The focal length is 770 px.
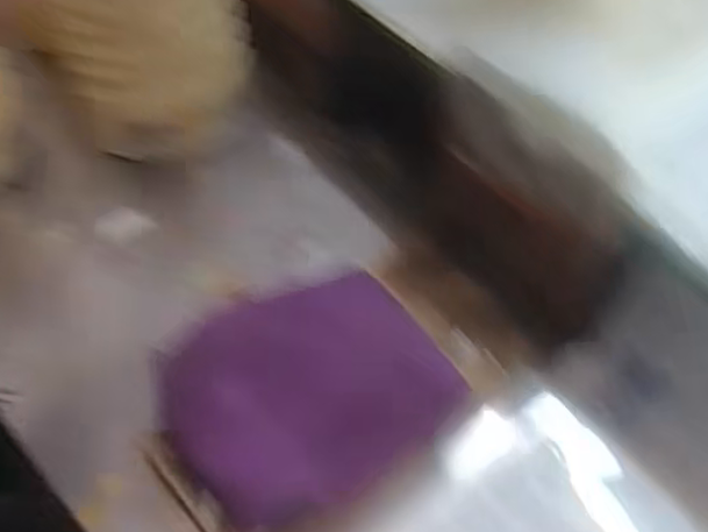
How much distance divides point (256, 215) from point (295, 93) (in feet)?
0.413

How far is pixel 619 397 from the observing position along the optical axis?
0.451 m

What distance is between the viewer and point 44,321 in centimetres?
50.5

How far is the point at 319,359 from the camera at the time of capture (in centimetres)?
41.3

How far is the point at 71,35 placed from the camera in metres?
0.491

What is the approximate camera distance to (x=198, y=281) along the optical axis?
0.517 m

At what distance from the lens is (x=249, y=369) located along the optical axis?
408 millimetres

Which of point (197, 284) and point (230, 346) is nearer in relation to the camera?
point (230, 346)

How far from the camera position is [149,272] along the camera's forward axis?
0.524 m

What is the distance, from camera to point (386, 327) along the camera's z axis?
0.424 metres

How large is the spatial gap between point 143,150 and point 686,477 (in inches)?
16.22

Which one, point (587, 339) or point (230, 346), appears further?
point (587, 339)

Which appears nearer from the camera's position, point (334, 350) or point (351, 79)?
point (334, 350)

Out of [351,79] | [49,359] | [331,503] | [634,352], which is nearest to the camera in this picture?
[331,503]

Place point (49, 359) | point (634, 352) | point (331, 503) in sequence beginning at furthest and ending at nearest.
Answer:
point (49, 359), point (634, 352), point (331, 503)

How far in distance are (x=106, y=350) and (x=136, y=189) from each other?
12.5 cm

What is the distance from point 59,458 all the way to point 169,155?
0.213 metres

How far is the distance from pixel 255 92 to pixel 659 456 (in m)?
0.398

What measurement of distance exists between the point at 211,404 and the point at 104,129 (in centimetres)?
24.0

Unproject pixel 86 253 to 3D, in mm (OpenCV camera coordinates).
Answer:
(-170, -9, 530)

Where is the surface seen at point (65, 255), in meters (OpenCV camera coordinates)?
(-0.183, -0.008, 0.532)

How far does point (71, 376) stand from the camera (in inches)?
19.00

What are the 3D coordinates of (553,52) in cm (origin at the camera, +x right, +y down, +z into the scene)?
(12.5, -13.4, 46.7)
